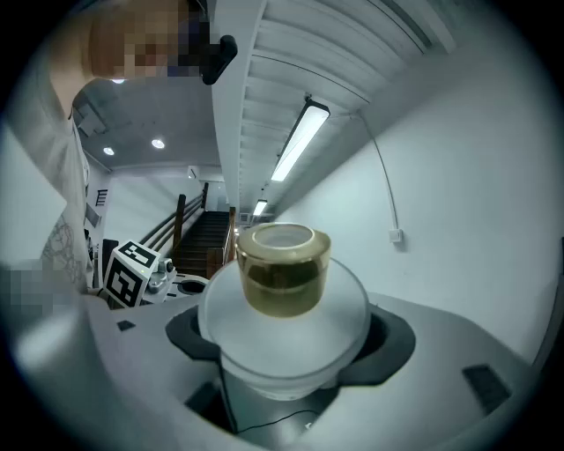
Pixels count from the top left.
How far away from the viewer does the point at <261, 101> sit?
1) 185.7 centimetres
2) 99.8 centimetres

2

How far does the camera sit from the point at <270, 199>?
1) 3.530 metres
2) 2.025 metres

1

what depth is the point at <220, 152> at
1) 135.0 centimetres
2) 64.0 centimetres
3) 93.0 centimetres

1

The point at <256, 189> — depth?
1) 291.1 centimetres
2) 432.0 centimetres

1

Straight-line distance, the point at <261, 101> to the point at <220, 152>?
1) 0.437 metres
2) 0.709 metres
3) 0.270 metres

2

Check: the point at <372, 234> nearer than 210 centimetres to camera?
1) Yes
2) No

1

